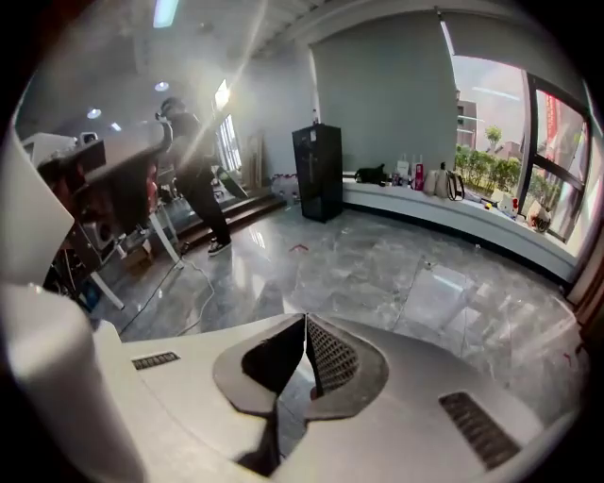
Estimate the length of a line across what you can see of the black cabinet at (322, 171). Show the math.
True size ≈ 57.0 cm
Edge pixels: (296, 173), (342, 170)
Size in the image = √((342 - 296)² + (173 - 170)²) = 46 px
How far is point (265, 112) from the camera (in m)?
2.22
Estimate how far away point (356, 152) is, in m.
1.72
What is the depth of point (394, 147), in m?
1.38
